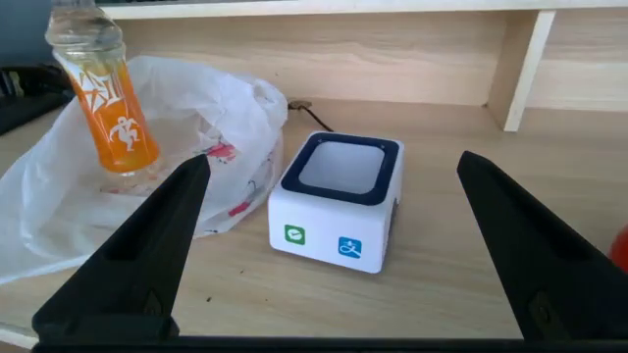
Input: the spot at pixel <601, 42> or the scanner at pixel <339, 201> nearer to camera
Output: the scanner at pixel <339, 201>
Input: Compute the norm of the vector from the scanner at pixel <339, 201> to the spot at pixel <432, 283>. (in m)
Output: 0.102 m
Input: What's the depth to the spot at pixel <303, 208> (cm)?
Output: 26.3 cm
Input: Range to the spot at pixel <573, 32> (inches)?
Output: 18.7 in
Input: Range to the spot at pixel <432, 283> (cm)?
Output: 26.3 cm
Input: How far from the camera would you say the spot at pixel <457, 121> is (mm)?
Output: 525 mm
